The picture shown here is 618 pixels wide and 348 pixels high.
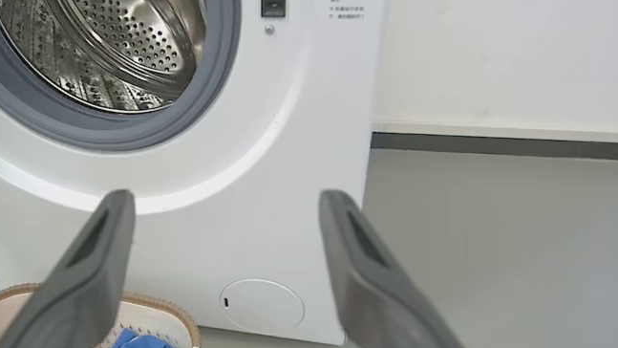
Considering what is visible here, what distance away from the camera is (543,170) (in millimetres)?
1121

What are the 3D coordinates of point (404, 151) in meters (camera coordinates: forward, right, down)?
(1.182, 0.217, -0.053)

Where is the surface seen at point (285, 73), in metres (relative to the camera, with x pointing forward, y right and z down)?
(0.464, -0.025, -0.098)

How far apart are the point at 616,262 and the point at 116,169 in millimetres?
836

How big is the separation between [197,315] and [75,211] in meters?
0.227

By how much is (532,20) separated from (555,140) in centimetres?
27.7

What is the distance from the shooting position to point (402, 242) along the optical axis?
0.912 metres

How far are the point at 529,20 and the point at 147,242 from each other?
854 mm

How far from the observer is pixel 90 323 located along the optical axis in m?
0.079

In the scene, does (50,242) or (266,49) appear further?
(50,242)

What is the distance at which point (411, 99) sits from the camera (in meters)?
1.104

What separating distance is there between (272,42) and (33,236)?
42.6 centimetres

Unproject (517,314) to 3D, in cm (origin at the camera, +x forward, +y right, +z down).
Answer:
(78.5, 31.2, 21.4)

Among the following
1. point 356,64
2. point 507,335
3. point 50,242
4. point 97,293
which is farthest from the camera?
point 507,335

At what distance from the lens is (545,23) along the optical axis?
1.011 meters

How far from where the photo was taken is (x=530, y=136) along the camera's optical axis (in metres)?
1.130

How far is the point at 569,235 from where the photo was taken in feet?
3.096

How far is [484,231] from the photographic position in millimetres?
947

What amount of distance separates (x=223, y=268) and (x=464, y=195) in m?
0.616

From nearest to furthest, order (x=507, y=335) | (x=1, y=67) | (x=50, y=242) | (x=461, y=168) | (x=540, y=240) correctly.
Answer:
(x=1, y=67), (x=50, y=242), (x=507, y=335), (x=540, y=240), (x=461, y=168)

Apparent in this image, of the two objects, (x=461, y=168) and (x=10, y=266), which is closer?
(x=10, y=266)

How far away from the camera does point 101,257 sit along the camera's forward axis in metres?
0.085

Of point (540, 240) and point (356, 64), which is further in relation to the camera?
point (540, 240)
